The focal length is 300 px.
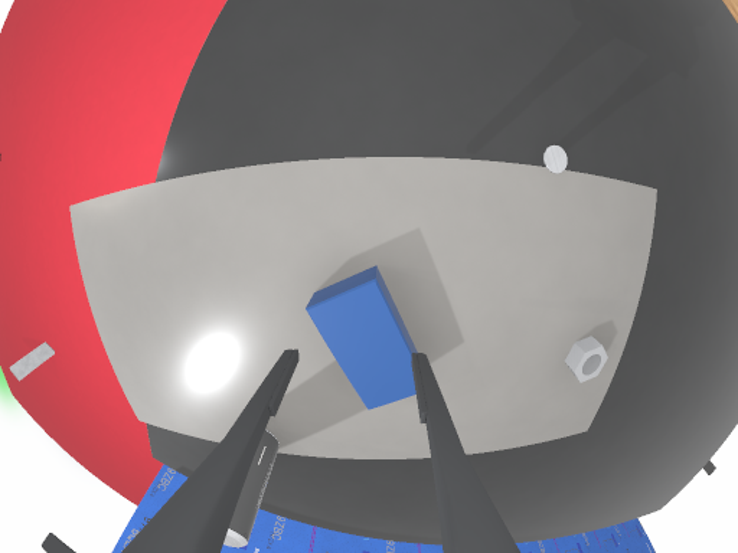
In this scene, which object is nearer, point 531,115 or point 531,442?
point 531,115

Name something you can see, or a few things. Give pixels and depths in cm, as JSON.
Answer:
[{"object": "coin", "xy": [555, 159], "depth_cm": 18.8}, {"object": "block", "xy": [366, 337], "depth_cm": 20.6}, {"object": "nut", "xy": [580, 356], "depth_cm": 22.7}]

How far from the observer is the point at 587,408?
270mm

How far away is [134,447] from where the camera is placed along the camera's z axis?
168.6cm

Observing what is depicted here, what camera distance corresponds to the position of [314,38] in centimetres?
16.9

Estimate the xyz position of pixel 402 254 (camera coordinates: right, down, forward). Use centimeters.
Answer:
(2.5, -1.7, 22.0)

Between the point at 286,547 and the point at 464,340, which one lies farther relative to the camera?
the point at 286,547

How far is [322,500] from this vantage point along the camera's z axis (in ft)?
1.100

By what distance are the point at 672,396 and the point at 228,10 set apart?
0.748 meters

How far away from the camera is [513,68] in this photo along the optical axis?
17.0cm

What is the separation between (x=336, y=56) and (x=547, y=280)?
0.795ft

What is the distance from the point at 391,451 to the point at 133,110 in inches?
62.37

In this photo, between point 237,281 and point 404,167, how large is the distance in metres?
0.160

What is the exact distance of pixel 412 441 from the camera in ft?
0.930

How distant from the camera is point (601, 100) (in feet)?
0.554

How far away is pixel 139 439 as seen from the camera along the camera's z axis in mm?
1632

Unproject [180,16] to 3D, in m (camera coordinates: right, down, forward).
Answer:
(-0.835, -1.155, 0.769)

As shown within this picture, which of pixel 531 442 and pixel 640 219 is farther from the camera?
pixel 531 442
